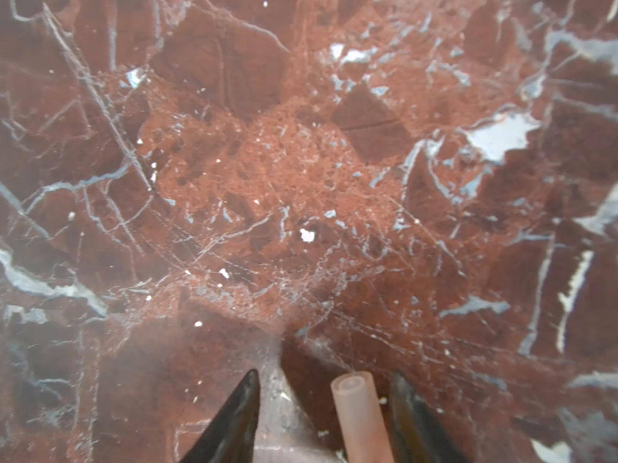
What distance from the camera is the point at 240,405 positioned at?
76 millimetres

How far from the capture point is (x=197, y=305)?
12.3cm

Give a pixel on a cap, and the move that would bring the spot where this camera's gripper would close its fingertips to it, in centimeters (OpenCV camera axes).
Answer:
(357, 417), offset (1.4, 0.9, -0.5)

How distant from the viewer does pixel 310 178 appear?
0.110 m

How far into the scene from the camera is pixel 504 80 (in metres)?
0.090

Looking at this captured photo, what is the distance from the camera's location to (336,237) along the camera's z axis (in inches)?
4.14

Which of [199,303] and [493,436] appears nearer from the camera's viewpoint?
[493,436]

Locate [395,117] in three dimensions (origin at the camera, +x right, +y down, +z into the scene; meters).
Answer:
(0.034, -0.042, 0.100)

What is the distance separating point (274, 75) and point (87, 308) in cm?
14.8

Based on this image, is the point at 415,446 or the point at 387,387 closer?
the point at 415,446

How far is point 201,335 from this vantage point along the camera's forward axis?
122 mm

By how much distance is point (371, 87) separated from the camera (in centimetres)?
10.4

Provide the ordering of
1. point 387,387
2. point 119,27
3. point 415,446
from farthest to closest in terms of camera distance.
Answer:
1. point 119,27
2. point 387,387
3. point 415,446

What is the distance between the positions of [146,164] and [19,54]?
128 mm

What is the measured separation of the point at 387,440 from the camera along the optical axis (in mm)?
93

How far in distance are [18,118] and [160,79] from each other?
109 millimetres

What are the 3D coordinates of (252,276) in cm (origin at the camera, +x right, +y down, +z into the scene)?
(-2.4, 1.8, 11.5)

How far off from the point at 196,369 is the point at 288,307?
53 millimetres
